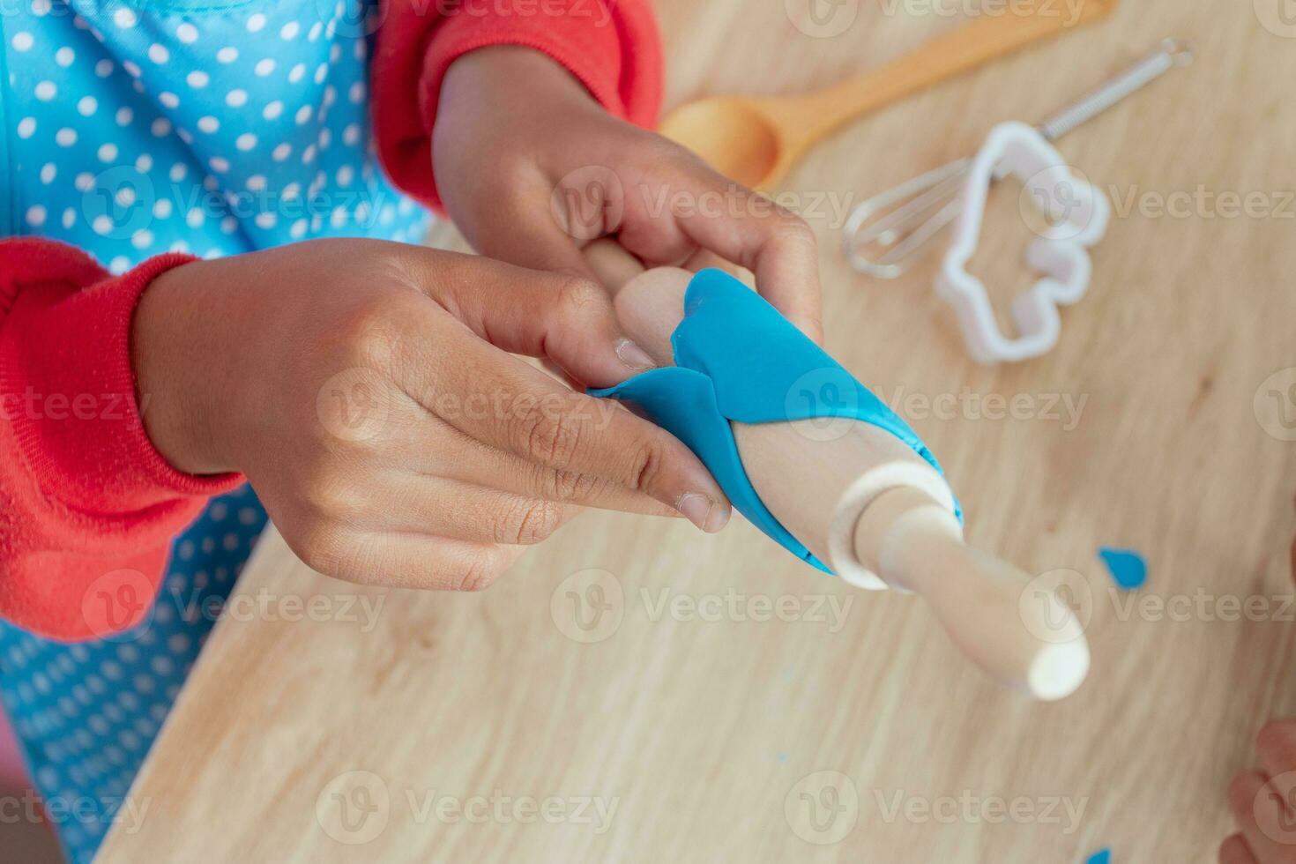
the wooden rolling pin/the white cookie cutter located at (1042, 256) closer to camera	The wooden rolling pin.
